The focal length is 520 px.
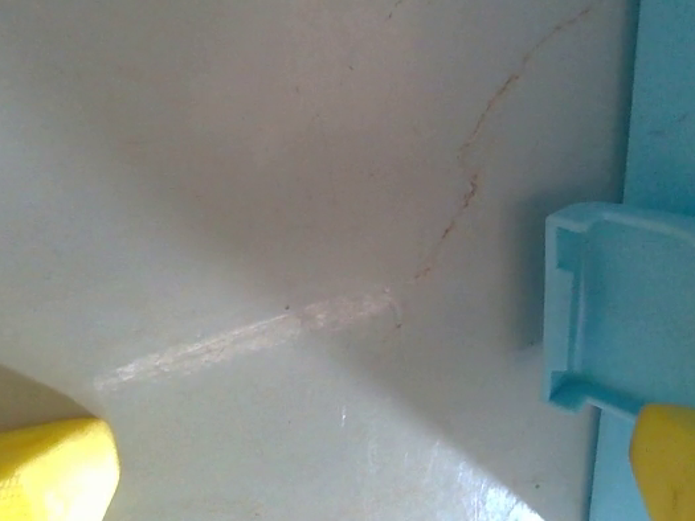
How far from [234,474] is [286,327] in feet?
0.115

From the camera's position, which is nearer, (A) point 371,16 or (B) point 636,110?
(A) point 371,16

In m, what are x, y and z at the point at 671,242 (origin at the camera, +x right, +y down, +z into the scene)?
(0.063, -0.003, 0.098)

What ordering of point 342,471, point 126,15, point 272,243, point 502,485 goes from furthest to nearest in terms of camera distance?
1. point 502,485
2. point 342,471
3. point 272,243
4. point 126,15

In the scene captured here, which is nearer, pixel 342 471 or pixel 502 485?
pixel 342 471

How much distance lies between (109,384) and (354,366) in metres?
0.045

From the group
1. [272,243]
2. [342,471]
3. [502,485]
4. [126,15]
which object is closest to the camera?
[126,15]

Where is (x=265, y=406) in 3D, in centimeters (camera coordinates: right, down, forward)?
(-1.6, 2.8, 10.3)

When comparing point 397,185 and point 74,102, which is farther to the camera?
point 397,185

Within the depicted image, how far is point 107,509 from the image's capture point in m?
0.100

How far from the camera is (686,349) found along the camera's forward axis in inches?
4.04

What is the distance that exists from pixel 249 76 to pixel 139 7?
0.017m

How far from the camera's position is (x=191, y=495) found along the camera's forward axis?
106mm

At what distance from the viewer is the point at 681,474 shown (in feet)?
0.261

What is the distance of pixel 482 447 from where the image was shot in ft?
0.443

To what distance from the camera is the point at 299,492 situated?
11.7cm

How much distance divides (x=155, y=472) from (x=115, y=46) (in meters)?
0.076

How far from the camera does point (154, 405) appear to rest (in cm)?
9.4

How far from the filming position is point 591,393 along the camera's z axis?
121mm

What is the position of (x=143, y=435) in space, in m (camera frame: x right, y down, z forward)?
(-0.037, 0.032, 0.095)

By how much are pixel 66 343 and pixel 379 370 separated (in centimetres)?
5.9

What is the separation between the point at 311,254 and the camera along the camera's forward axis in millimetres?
92
